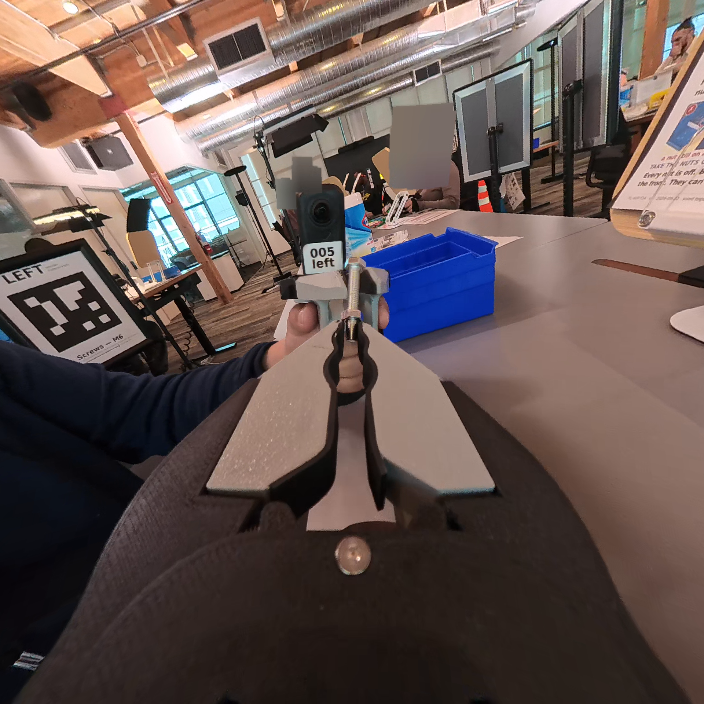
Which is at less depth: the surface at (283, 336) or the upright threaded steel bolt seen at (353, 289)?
the upright threaded steel bolt seen at (353, 289)
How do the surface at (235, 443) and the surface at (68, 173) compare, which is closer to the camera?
the surface at (235, 443)
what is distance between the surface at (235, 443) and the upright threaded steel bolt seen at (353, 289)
10.0 cm
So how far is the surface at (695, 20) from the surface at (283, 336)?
671.5 cm
